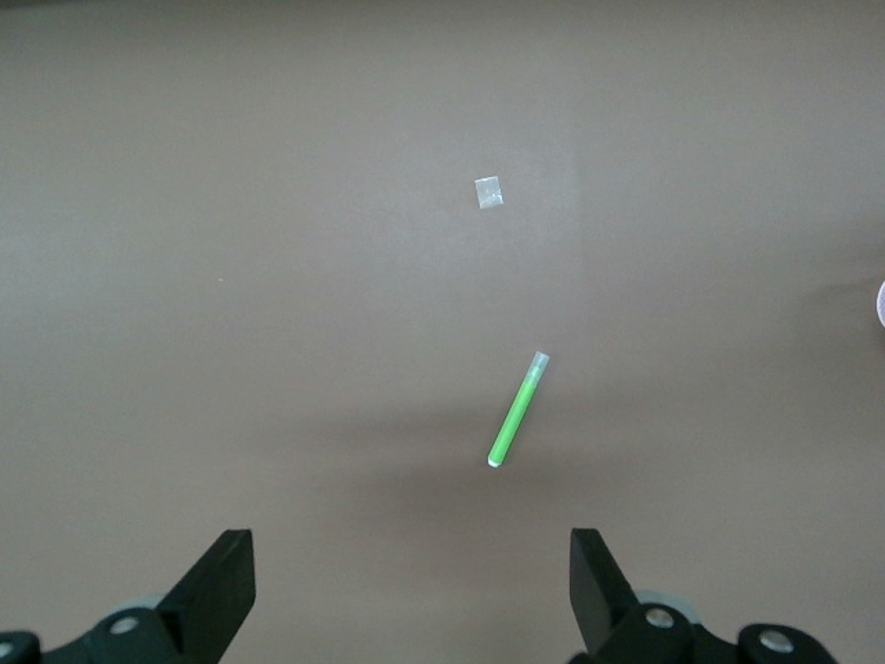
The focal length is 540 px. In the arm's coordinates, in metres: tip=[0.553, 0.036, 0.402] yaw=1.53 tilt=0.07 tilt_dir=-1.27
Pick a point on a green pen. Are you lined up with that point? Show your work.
Green pen: at (530, 383)
Spot straight below the gripper: (464, 352)
Gap right in the picture: about 0.068 m
Gap up in the picture: about -0.033 m
Picture right, in the arm's axes = (cos(yaw), sin(yaw)) = (cos(1.53), sin(1.53)) = (0.041, 0.999)
Picture up, in the arm's axes = (-sin(yaw), cos(yaw)) = (-0.999, 0.041)
Move = gap right * picture right + gap up * picture up = 0.068 * (0.041, 0.999) + (-0.033) * (-0.999, 0.041) = (0.036, 0.067) m
New position = tip + move = (0.553, 0.036) + (0.036, 0.067) = (0.589, 0.103) m
Distance to move = sqrt(0.036^2 + 0.067^2) = 0.076 m
Lined up (within 0.02 m)? 0.076 >= 0.02, so no
